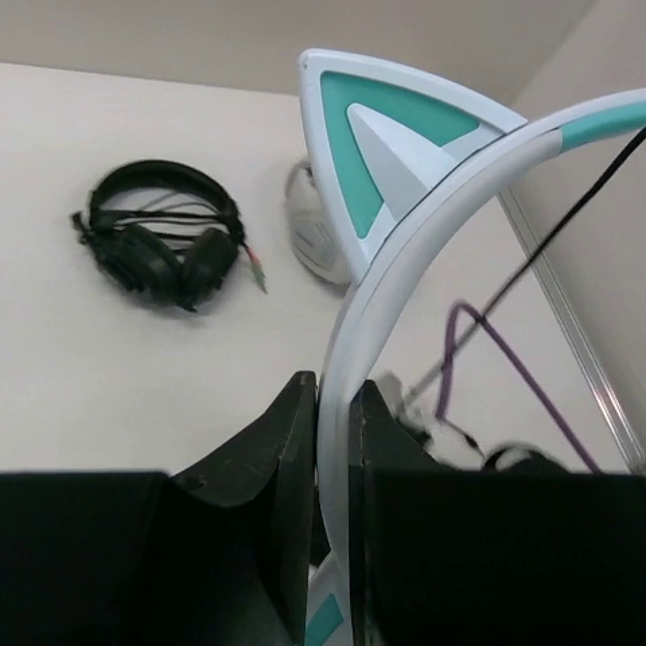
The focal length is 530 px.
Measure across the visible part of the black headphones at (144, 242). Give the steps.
Real span ~ 16.6 cm
Endpoints: (95, 261), (237, 209)
Span in the image = sqrt((237 - 95)**2 + (261 - 209)**2) = 151 px
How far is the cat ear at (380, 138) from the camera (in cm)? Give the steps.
Real span ~ 4.2 cm
Endpoints: (302, 57), (429, 190)
Span in the image = sqrt((429 - 302)**2 + (190 - 57)**2) = 184 px
Depth = focal length * real span / span in the image = 530 * 4.2 / 184 = 12.1 cm
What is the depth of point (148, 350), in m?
0.53
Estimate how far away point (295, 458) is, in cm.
9.6
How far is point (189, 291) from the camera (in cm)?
52.5
